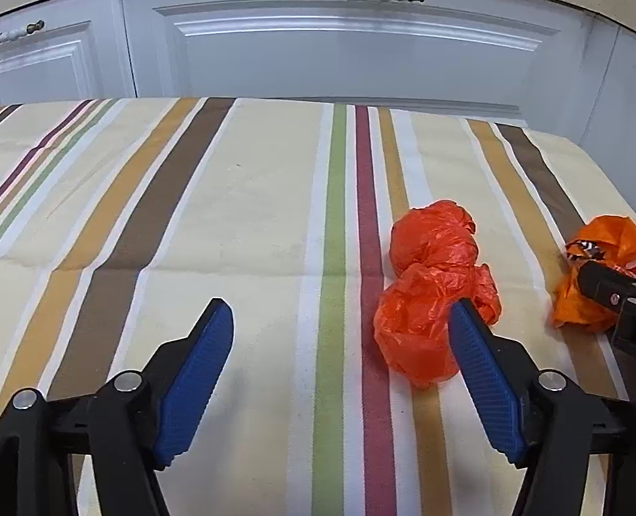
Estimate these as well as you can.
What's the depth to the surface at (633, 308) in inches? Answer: Around 4.0 in
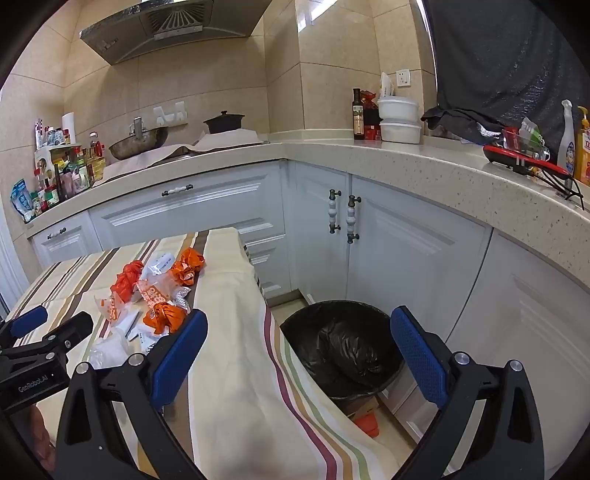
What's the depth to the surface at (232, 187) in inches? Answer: Around 30.8 in
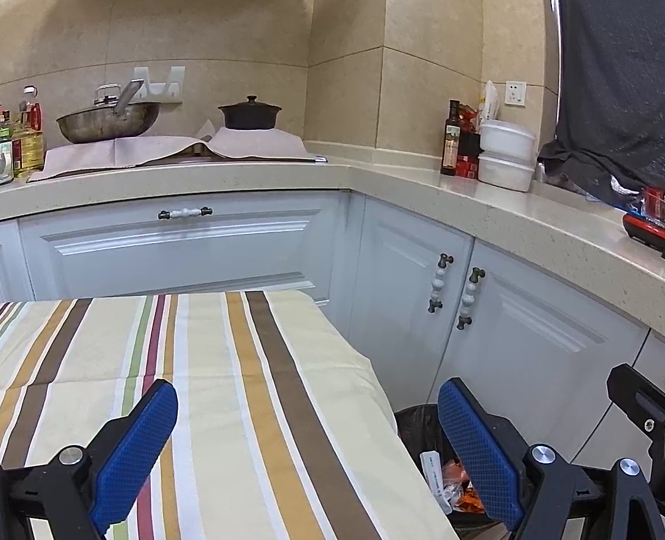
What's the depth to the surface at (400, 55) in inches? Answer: Around 34.6 in
